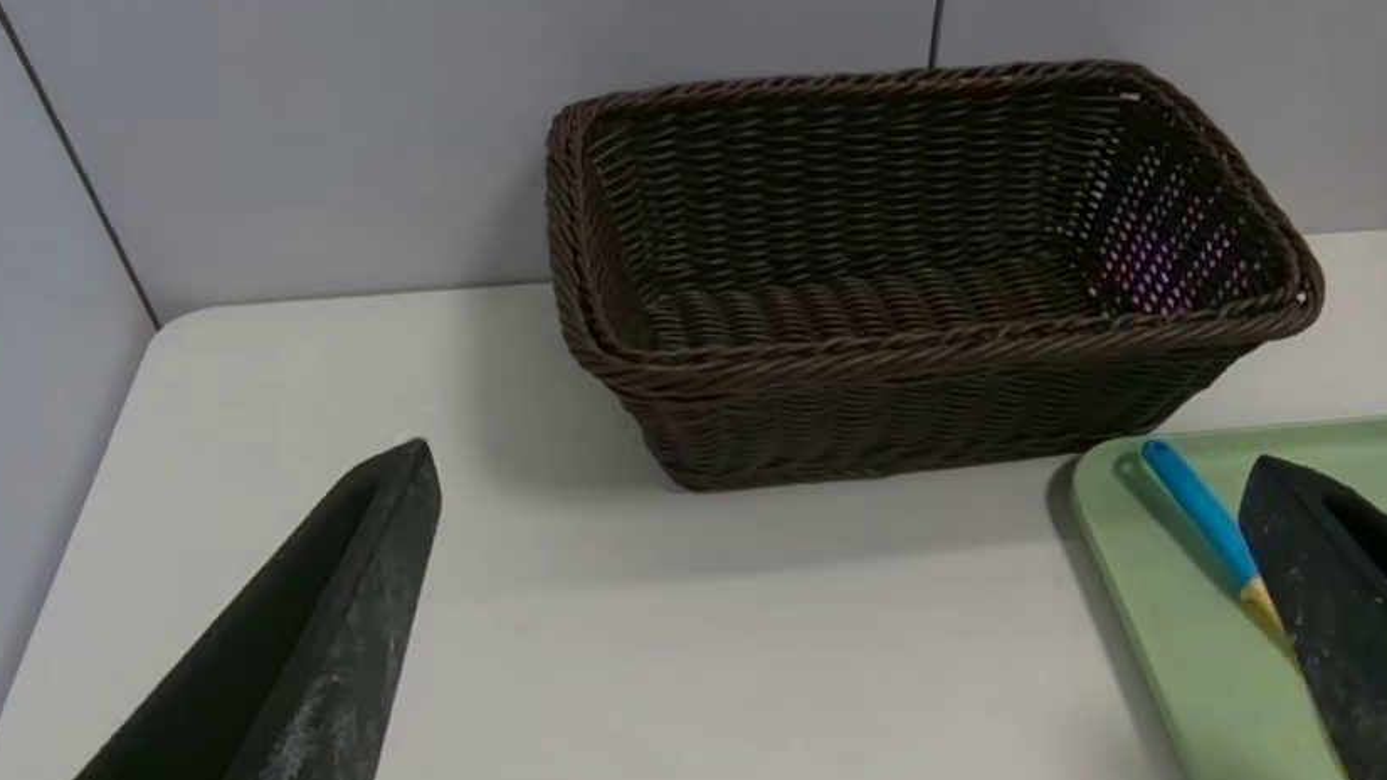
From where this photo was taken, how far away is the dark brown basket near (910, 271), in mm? 567mm.
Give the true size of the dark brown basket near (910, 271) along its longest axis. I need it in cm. It measures roughly 29cm.
